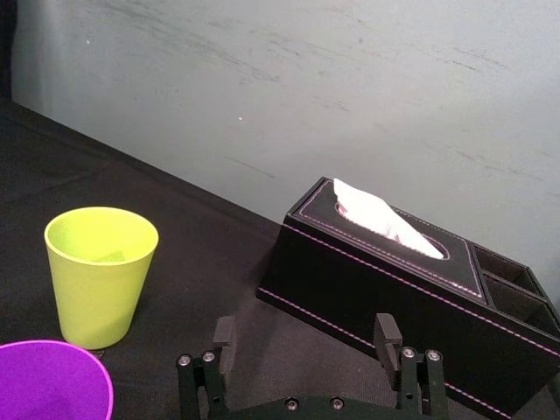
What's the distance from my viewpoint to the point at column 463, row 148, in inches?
23.3
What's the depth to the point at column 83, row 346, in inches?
9.0
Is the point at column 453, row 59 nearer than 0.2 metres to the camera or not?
no
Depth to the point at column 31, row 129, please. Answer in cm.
47.6
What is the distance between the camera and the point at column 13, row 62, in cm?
84.0
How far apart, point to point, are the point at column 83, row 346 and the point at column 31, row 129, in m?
0.389
